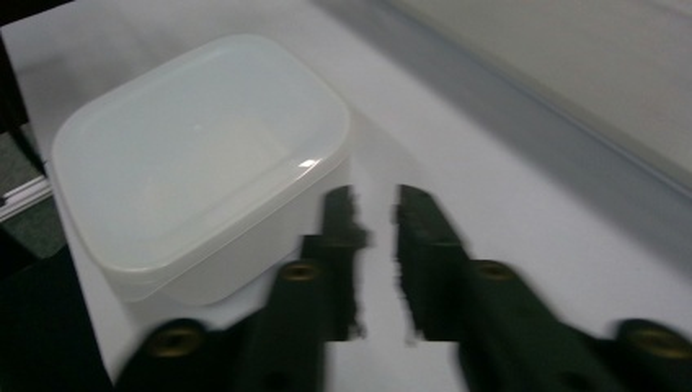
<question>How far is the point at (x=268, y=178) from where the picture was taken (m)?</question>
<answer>0.148 m</answer>
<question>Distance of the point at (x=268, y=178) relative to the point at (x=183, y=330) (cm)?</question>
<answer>9.1 cm</answer>
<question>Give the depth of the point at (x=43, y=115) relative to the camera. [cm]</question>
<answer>26.7 cm</answer>
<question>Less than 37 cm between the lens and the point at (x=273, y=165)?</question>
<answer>yes</answer>
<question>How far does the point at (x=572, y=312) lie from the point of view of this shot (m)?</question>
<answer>0.170 m</answer>
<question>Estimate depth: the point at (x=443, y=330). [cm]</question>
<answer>8.1 cm</answer>
